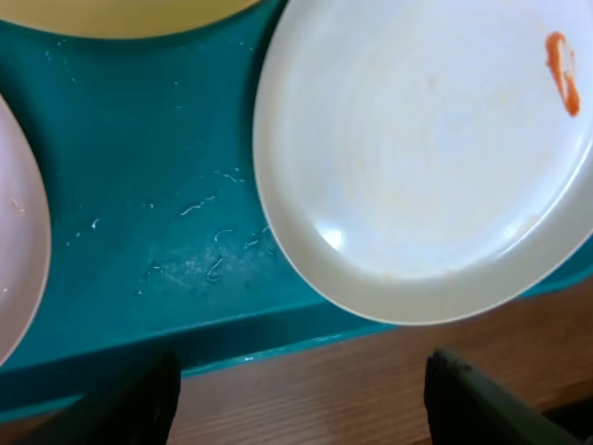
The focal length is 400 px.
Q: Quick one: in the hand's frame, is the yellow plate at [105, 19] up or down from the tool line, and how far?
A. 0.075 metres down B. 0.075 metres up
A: B
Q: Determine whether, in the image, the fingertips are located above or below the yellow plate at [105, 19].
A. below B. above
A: A
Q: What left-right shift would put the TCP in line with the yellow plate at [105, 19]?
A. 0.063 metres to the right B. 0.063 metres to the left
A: B
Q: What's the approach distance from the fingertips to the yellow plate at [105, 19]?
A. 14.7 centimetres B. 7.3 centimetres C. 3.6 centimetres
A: B
